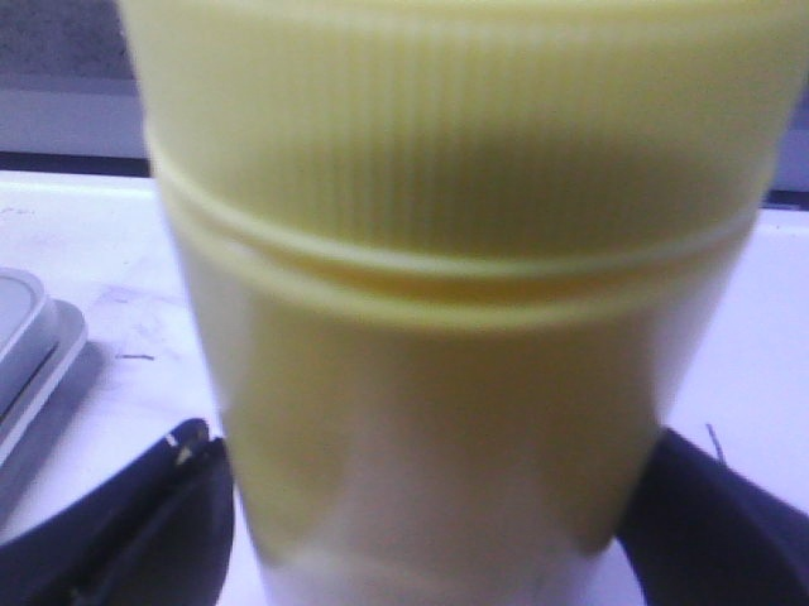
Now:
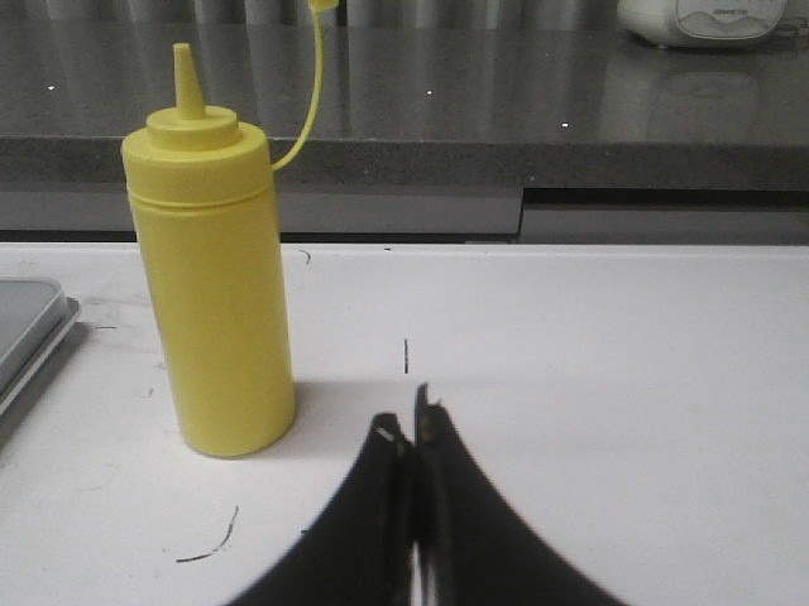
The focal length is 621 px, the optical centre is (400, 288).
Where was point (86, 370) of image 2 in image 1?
[96, 466]
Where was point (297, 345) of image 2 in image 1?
hidden
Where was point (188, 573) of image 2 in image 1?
out of view
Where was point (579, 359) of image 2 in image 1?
out of view
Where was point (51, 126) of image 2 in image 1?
out of view
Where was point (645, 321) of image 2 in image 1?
out of view
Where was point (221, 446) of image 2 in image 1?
out of view
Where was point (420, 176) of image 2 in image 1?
hidden
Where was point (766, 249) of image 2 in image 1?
out of view
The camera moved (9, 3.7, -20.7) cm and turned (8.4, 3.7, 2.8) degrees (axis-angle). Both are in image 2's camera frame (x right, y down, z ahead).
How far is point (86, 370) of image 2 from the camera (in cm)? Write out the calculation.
In image 1: (96, 466)
Lens distortion: small
Corrected for the turn = (96, 466) rotated by (-8.4, -3.7, -2.8) degrees = (37, 596)
Shift in y = 596 - 370 = 226 px
Pixels from centre = 596 - 288 = 308 px
Depth = (focal length * move down - pixels from centre * move ahead) / shift = (621 * 3.7 - 308 * (-20.7)) / 226 = (2297.7 - (-6375.6)) / 226 = 8673.3 / 226 = 38.4 cm
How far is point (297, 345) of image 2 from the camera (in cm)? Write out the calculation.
In image 1: hidden, so can't triangulate
Depth ~ 41.4 cm
